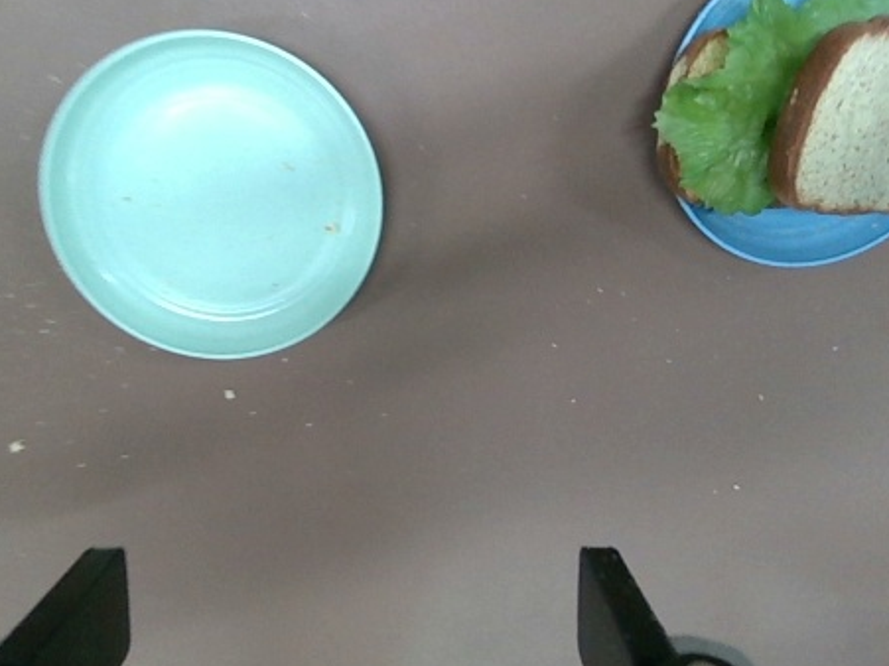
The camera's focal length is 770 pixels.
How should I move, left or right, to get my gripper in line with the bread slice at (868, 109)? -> right
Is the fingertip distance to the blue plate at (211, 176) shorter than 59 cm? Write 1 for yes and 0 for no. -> 1
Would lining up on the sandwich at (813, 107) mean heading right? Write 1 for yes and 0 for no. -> 1
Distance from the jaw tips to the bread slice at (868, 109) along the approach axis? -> approximately 26 cm
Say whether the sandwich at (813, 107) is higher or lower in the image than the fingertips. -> higher
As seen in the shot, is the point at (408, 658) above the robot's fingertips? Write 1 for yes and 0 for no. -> 0
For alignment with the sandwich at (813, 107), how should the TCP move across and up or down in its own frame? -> 22 cm to the right, 13 cm up
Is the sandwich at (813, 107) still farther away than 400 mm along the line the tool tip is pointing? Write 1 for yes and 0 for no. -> 0
